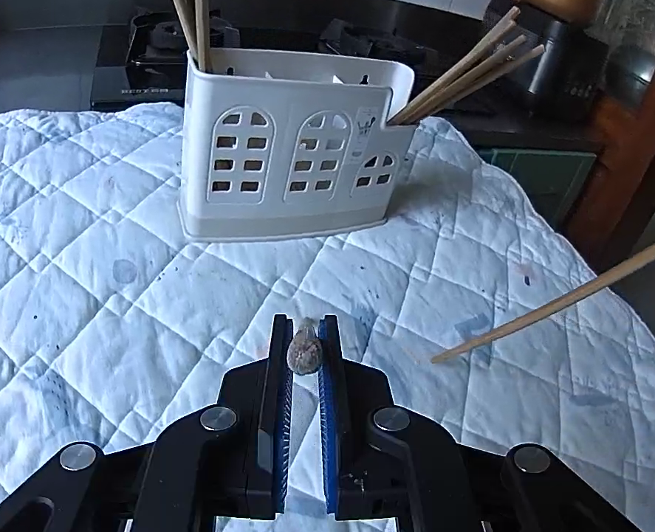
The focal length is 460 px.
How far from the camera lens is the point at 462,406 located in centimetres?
29.6

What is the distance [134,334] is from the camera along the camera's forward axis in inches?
10.96

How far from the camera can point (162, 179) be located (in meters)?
0.41

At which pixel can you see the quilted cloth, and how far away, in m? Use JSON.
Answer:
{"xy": [44, 254], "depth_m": 0.308}

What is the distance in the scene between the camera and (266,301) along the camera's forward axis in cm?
33.1

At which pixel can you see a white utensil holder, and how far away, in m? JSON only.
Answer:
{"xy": [295, 147], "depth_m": 0.328}

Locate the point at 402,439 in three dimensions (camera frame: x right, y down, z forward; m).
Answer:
(0.013, 0.030, 0.074)

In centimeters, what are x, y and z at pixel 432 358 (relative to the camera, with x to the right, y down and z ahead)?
(7.7, 6.9, 32.4)

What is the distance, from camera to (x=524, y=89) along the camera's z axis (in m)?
0.90

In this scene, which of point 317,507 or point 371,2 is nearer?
point 317,507

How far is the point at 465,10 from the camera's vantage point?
115.4cm

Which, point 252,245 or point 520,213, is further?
point 520,213

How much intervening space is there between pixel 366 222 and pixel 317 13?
80.8 cm

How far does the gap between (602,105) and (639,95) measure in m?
0.11

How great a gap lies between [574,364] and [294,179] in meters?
0.29

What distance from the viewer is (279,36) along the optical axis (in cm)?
93.1

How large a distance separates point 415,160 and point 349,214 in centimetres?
19.3

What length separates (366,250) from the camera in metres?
0.40

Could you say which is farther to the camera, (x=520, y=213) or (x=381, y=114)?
(x=520, y=213)
